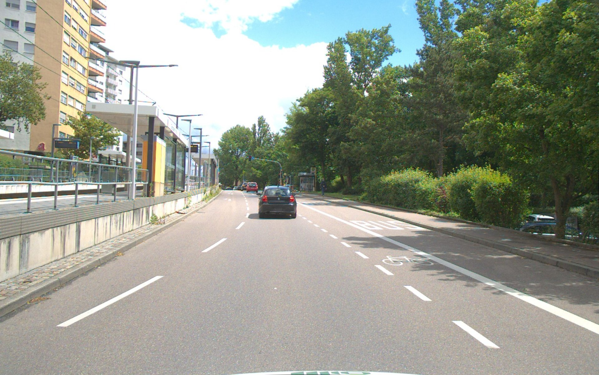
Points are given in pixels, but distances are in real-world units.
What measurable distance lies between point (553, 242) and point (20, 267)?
12130 mm

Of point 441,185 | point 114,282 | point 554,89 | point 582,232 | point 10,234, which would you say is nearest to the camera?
point 10,234

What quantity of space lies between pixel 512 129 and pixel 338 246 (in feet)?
24.3

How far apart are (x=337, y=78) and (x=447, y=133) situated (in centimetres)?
2265

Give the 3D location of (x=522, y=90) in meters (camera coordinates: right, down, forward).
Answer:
(5.65, -2.32, 13.06)

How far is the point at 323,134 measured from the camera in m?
70.3

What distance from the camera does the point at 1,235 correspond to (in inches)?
269

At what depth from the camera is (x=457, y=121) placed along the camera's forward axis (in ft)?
121

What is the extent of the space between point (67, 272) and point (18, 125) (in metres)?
70.6

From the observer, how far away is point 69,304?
635 cm

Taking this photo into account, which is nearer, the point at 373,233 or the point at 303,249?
the point at 303,249

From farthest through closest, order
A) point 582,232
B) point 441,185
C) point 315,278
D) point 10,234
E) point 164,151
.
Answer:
point 441,185
point 164,151
point 582,232
point 315,278
point 10,234

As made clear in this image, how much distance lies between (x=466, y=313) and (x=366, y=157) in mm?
32708

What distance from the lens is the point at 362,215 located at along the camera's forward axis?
84.3 feet

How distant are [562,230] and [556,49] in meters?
6.55

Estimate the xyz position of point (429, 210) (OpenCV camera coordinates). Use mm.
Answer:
(6272, 1255, 25313)

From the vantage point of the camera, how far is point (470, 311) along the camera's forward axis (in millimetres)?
6170

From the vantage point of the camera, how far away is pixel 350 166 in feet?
195

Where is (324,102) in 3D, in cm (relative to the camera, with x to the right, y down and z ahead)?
(278, -1058, 6853)

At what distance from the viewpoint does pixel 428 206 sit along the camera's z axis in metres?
26.8

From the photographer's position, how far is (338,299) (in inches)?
272

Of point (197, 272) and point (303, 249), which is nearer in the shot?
point (197, 272)

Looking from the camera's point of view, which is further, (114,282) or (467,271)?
(467,271)
